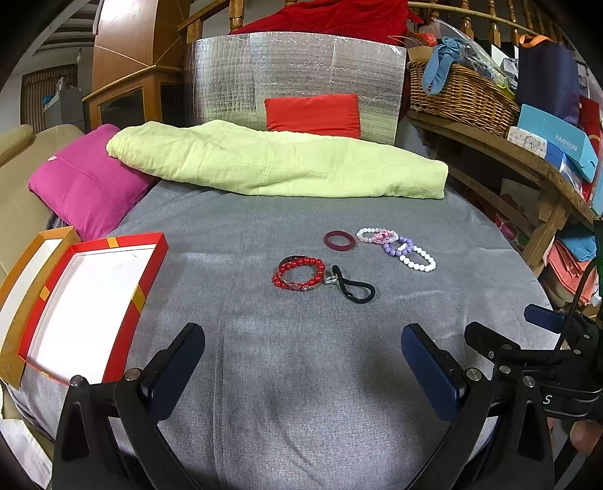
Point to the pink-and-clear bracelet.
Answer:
(378,236)

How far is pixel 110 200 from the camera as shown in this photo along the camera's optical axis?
0.395m

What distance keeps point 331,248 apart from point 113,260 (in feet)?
1.258

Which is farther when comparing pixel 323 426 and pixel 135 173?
pixel 135 173

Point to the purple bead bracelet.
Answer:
[393,250]

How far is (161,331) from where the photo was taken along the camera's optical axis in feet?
0.751

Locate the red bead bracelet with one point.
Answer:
(299, 271)

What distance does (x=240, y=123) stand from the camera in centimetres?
93.3

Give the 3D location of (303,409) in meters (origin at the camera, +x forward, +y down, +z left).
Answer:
(0.181, 0.138, -0.003)

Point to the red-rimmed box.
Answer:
[87,298]

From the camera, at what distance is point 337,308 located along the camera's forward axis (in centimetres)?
27.0

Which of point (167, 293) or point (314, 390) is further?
point (167, 293)

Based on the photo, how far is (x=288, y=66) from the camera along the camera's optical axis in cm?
75.8

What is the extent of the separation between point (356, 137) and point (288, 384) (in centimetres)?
96.3

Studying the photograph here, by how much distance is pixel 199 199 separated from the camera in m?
0.481

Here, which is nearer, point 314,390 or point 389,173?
point 314,390

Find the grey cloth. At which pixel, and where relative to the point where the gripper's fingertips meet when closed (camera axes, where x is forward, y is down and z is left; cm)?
(302,377), offset (7.5, 8.1, -0.1)

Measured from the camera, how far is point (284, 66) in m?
0.757

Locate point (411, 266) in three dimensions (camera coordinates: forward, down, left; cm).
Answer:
(32.8, 1.2, -16.9)

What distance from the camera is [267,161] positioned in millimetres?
478

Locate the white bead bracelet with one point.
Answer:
(417, 259)

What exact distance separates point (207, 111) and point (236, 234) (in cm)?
89.0

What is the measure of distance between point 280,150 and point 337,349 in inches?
17.59
